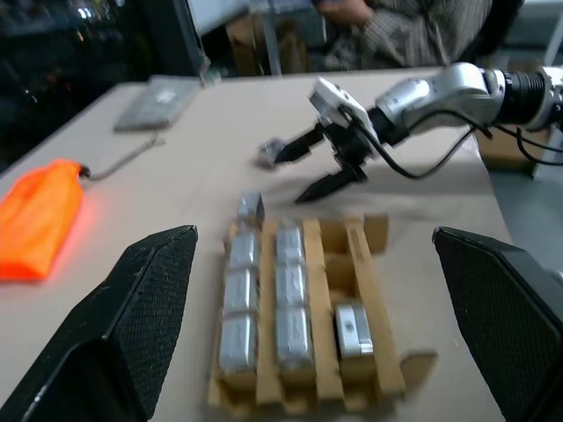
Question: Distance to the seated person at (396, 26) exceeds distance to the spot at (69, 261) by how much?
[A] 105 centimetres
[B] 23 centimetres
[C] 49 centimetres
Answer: [C] 49 centimetres

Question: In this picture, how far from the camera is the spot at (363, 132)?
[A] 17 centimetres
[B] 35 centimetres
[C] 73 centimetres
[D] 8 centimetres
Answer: [B] 35 centimetres

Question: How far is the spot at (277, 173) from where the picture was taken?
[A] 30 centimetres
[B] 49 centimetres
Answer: [B] 49 centimetres

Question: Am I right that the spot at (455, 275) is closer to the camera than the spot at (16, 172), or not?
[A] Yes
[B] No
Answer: [A] Yes

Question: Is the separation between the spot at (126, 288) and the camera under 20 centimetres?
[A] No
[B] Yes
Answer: [B] Yes

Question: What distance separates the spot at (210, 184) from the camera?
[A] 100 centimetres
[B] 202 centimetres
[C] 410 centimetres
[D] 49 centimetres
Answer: [D] 49 centimetres

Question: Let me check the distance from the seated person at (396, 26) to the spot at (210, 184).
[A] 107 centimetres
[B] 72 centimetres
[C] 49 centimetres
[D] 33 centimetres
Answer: [B] 72 centimetres

